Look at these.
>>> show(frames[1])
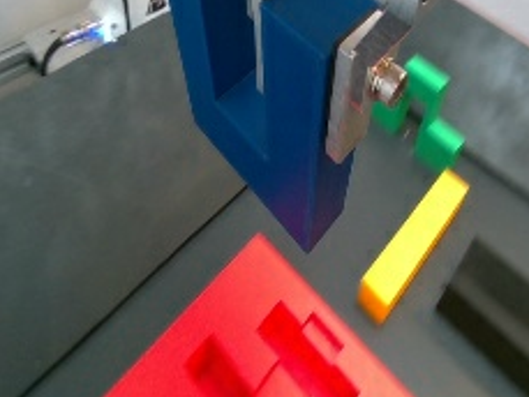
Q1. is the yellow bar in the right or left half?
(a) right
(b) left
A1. a

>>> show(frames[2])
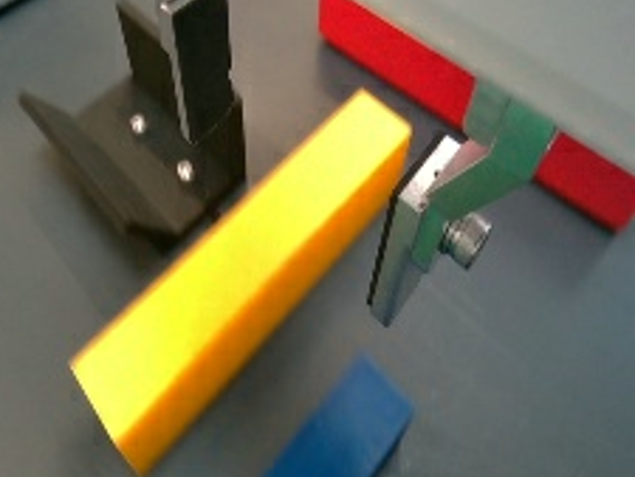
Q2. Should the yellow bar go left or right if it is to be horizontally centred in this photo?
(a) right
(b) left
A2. a

